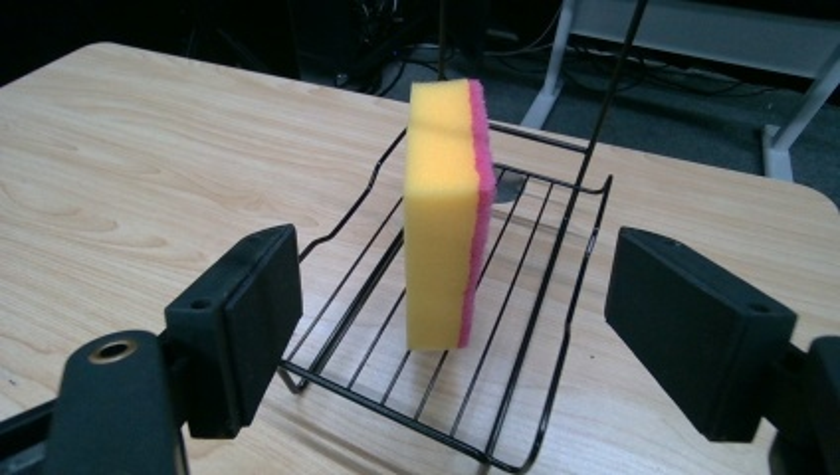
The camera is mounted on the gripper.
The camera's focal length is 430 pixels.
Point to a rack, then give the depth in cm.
516,327, 26.4 centimetres
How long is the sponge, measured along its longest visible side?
12.3 centimetres.
